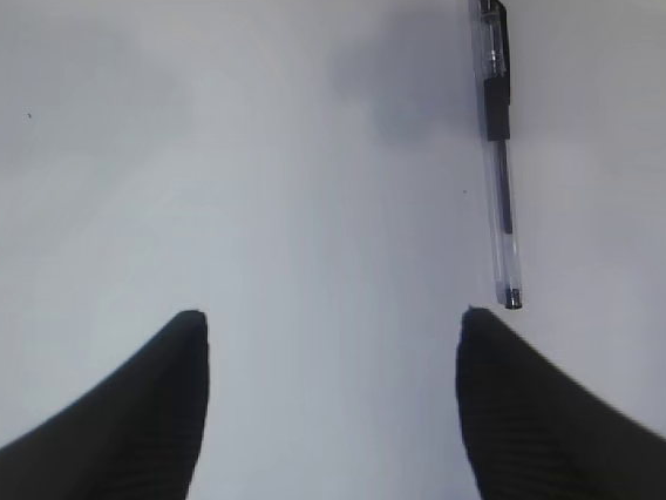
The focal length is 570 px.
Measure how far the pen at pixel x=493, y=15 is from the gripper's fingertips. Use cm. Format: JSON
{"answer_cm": 20.8}
